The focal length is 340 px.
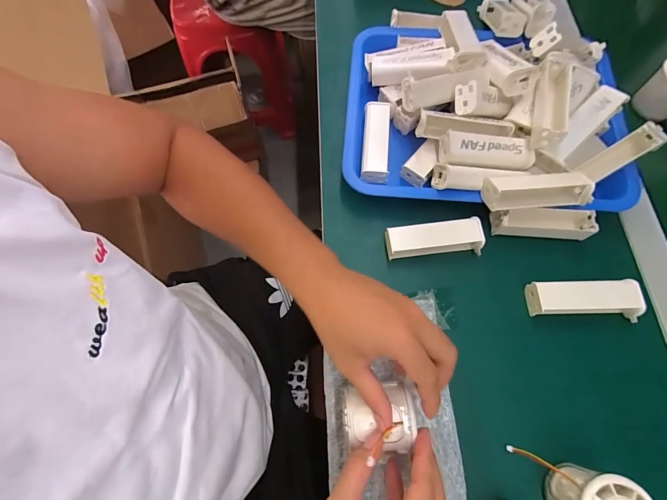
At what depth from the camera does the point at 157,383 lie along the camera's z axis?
259 mm

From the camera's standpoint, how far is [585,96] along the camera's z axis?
378 mm

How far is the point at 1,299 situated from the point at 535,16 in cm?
58.4

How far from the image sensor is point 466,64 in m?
0.407

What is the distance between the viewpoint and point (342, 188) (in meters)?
0.435

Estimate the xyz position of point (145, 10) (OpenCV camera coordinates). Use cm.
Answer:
(-59.6, -75.9, 108.0)

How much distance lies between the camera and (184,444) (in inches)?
11.22

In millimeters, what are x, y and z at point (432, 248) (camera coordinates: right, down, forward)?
(109, -1, 377)

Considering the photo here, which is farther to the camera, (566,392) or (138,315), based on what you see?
(566,392)

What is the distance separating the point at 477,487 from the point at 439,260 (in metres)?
0.232

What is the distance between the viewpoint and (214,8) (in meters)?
0.868

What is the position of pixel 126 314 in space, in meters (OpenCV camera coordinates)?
(-0.144, 0.045, 0.238)

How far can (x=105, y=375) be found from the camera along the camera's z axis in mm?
215

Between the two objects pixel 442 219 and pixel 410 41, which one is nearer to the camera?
pixel 442 219

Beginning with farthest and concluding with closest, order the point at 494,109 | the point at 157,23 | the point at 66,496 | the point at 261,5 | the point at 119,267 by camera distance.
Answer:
the point at 157,23 > the point at 261,5 > the point at 494,109 > the point at 119,267 > the point at 66,496

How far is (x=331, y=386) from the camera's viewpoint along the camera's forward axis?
343 mm

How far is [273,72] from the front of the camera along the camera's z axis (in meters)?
1.079

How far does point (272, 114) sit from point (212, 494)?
1.165 meters

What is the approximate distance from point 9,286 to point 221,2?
923 millimetres

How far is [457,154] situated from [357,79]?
0.178 meters

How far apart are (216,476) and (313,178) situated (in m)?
1.255

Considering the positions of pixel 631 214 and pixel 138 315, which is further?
pixel 631 214

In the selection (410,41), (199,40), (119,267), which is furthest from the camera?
(199,40)
